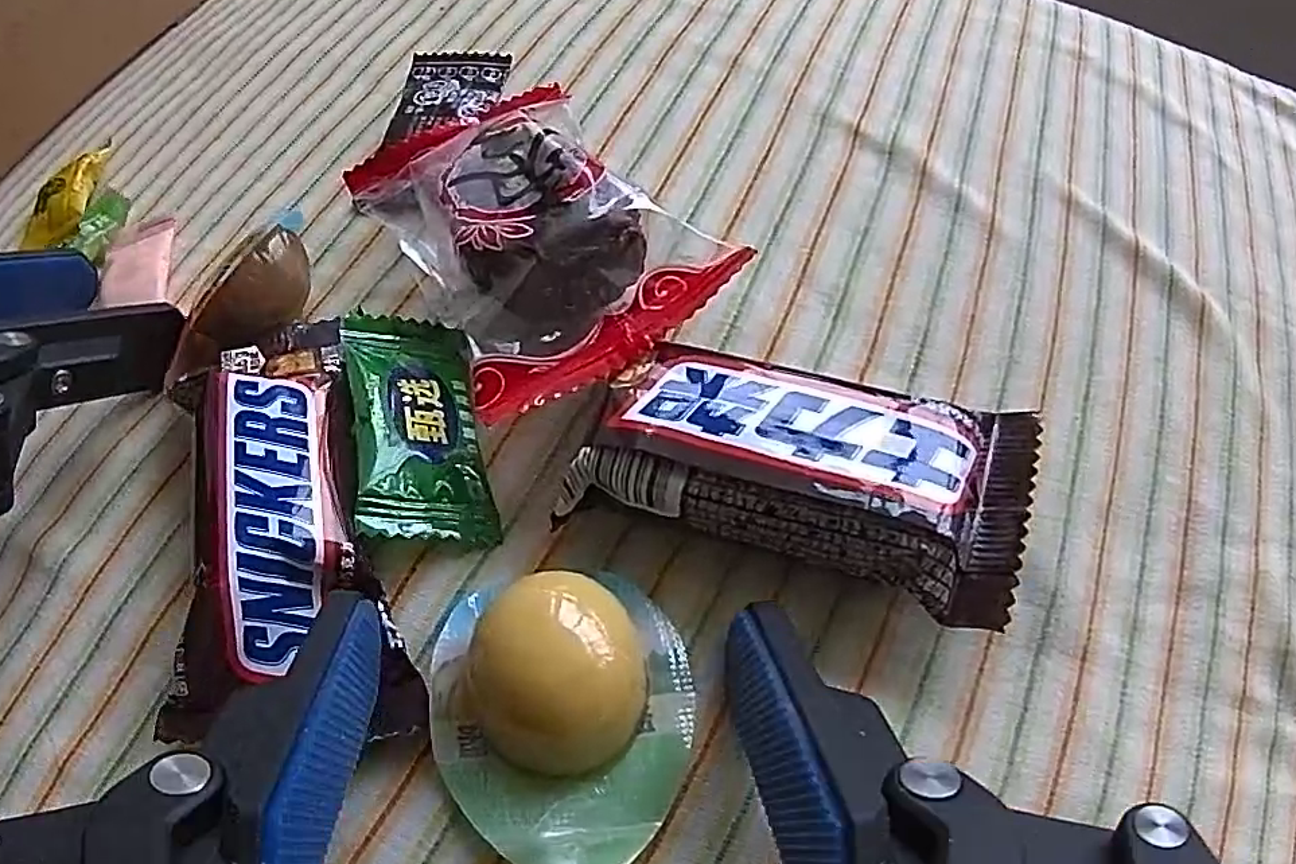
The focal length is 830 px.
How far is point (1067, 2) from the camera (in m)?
0.518
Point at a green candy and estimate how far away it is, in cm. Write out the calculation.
Position in the image: (420, 444)
Endpoints: (351, 437), (477, 427)
Span in the image = sqrt((477 - 351)**2 + (437 - 427)**2) = 126 px
True span ~ 2.2 cm
Depth = focal length * true span / span in the image = 830 * 2.2 / 126 = 14.5 cm
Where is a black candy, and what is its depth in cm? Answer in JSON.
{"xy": [454, 88], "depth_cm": 19.9}
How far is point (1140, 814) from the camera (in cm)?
6.2
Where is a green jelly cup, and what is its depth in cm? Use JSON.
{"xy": [557, 693], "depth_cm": 10.6}
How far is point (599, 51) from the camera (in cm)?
21.5
